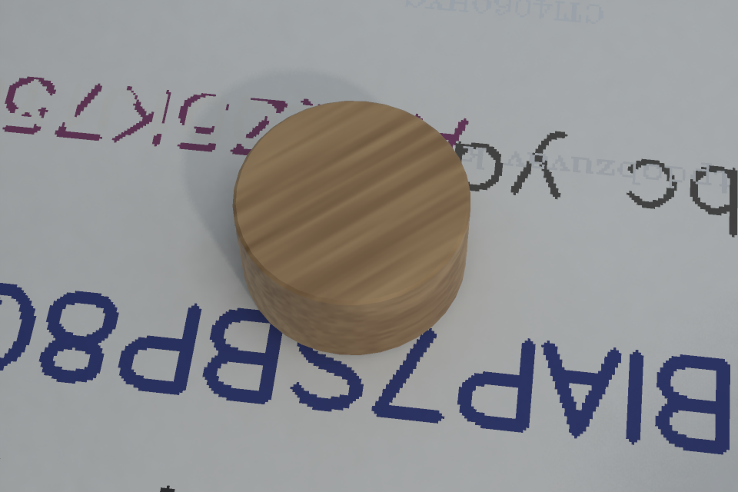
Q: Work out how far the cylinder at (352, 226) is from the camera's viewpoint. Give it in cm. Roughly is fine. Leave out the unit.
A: 35
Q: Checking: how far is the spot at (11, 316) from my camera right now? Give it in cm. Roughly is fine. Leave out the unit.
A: 38
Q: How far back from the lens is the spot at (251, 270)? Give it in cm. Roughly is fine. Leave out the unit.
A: 36
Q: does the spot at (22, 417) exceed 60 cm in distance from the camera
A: no
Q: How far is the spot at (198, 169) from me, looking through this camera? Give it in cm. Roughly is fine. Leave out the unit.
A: 40
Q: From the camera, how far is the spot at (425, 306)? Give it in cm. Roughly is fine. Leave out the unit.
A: 36
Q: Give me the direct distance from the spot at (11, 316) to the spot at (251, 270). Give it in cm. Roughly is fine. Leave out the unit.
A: 6
